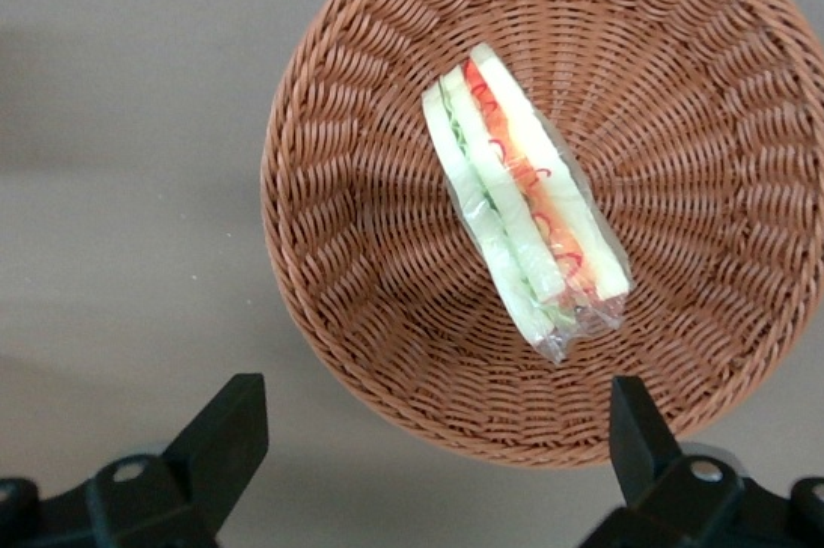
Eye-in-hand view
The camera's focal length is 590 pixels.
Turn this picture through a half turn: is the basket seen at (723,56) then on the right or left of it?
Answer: Left.
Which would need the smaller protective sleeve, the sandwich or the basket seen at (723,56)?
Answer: The sandwich.
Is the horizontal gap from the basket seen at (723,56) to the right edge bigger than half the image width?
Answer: No.
